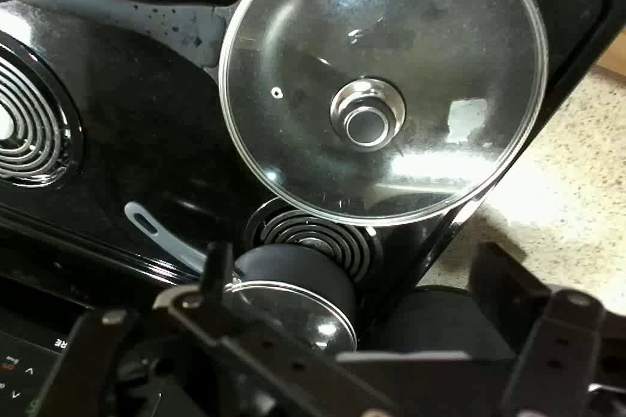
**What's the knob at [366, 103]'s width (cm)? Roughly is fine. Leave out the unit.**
7

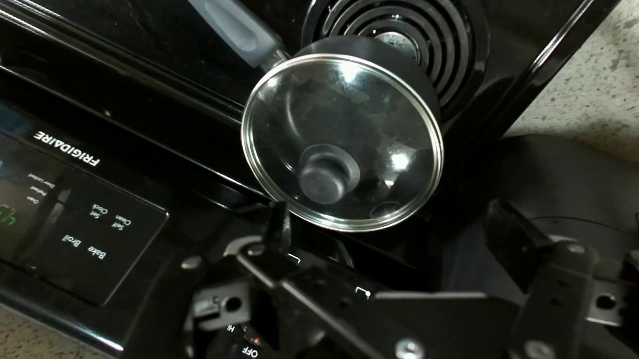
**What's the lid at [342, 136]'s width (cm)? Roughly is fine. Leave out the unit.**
19

